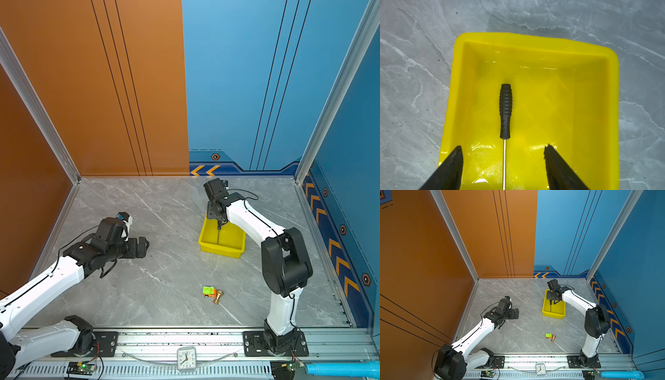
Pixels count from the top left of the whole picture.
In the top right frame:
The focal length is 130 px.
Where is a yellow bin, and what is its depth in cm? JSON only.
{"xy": [583, 50], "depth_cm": 14.2}
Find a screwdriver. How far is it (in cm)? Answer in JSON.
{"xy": [505, 110], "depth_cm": 18.6}
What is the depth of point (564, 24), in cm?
22.4
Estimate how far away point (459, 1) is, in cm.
23.3
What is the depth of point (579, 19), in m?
0.226
